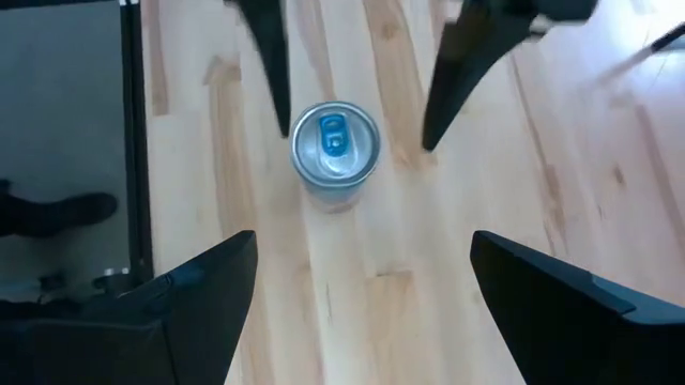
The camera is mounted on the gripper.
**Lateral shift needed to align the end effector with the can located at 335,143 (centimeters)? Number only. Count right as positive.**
-1.4

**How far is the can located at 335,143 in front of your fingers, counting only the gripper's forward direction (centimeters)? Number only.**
10.0

